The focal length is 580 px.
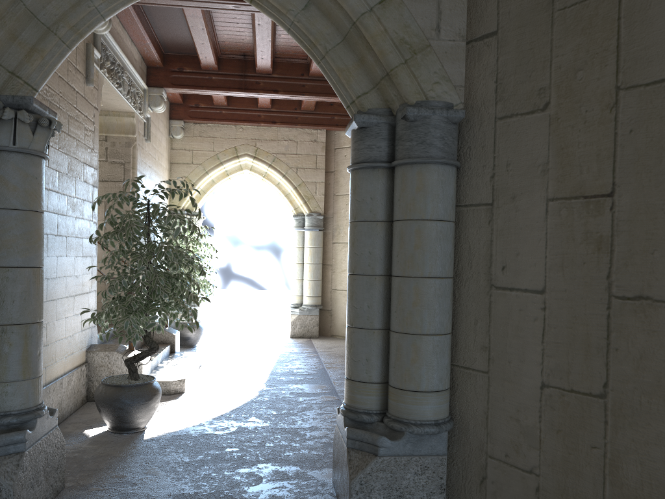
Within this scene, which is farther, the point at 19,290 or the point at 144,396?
the point at 144,396

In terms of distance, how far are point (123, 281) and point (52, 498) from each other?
1.30 metres

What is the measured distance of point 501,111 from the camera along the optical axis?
228cm

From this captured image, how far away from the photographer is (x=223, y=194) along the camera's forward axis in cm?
979

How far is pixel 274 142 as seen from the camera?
801cm

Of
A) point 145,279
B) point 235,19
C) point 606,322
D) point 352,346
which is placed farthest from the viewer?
point 235,19

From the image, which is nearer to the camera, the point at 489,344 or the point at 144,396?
the point at 489,344

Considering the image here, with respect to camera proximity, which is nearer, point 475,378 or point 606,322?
point 606,322

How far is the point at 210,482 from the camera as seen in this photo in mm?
2851

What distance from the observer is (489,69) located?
2326mm

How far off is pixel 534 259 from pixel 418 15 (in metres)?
1.08

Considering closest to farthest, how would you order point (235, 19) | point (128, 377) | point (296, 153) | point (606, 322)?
point (606, 322) < point (128, 377) < point (235, 19) < point (296, 153)

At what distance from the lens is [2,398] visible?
2312 millimetres

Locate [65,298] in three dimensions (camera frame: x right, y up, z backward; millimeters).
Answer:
(-1794, -150, -3872)

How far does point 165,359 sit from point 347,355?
3.44 m

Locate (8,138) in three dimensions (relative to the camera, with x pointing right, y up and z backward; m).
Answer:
(-1.28, 0.55, -2.27)

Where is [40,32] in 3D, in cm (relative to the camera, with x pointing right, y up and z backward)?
(-117, 98, -231)

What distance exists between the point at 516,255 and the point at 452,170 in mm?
435

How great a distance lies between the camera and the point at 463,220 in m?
2.44

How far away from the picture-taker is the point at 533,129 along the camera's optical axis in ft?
7.07

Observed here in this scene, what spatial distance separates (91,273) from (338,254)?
429 centimetres

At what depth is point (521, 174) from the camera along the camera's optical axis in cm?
220

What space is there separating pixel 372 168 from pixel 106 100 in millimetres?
3827
